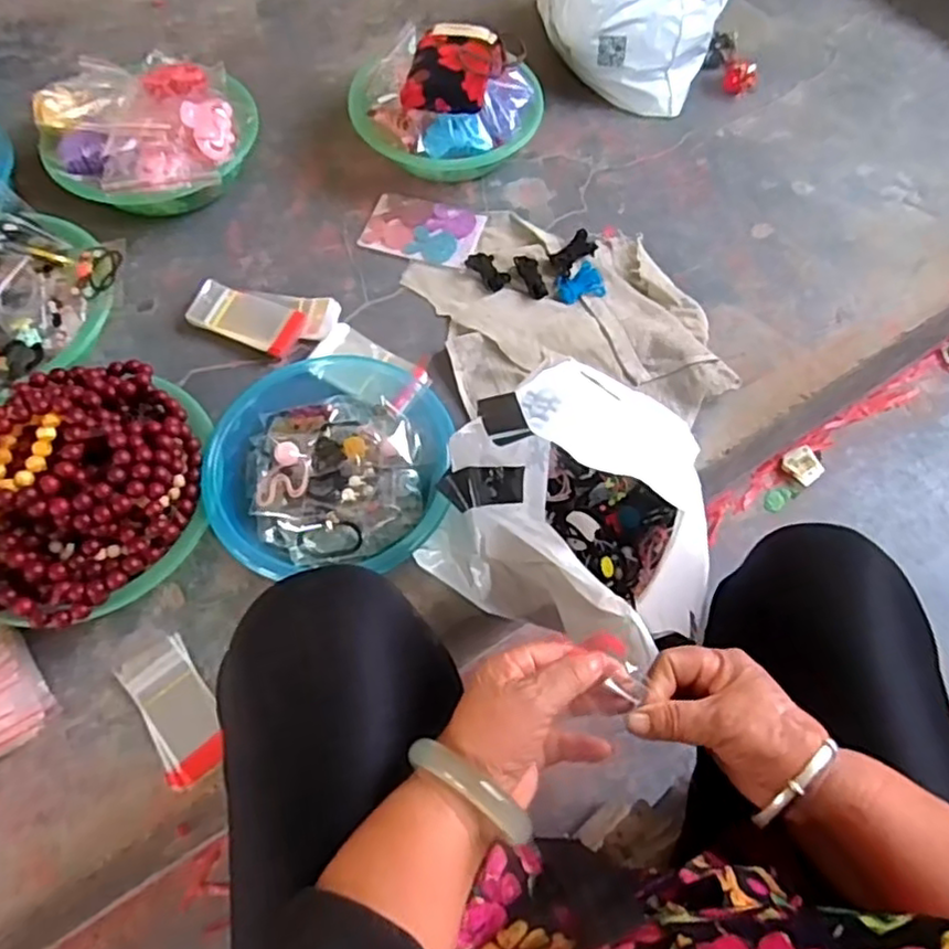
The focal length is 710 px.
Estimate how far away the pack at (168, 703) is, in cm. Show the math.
Opposite edges: (147, 638), (211, 772)
Physical size ≈ 12.8 cm
Size in pixels = √((211 - 147)² + (772 - 638)²) = 148 px
Depth = focal length · physical size / size in pixels = 710 · 12.8 / 148 = 61.4 cm
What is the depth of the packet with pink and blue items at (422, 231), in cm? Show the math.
Opposite edges: (368, 219), (477, 244)
Physical size ≈ 13.8 cm
Size in pixels = √((477 - 368)² + (244 - 219)²) = 112 px
Depth = focal length · physical size / size in pixels = 710 · 13.8 / 112 = 87.5 cm
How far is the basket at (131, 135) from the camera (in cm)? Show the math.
Opposite edges: (33, 124), (260, 124)
Physical size ≈ 27.4 cm
Size in pixels = 260 - 33 = 227 px
Depth = focal length · physical size / size in pixels = 710 · 27.4 / 227 = 85.7 cm
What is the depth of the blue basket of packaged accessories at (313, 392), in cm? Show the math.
Opposite edges: (201, 467), (448, 467)
Physical size ≈ 24.0 cm
Size in pixels = 448 - 201 = 247 px
Depth = focal length · physical size / size in pixels = 710 · 24.0 / 247 = 69.0 cm
